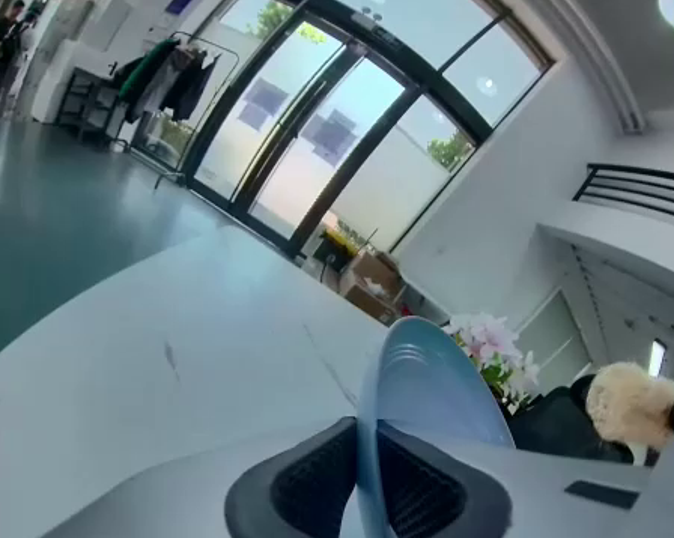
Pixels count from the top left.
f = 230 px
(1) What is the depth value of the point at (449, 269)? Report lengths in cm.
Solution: Depth: 247.9 centimeters.
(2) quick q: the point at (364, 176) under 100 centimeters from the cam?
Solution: No
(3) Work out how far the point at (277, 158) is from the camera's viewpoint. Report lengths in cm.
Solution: It's 242.2 centimeters away.
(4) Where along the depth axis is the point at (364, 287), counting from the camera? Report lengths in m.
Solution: The camera is 1.892 meters from the point at (364, 287).
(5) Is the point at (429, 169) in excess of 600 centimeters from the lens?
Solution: No
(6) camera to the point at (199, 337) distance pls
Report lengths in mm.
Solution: Roughly 194 millimeters.
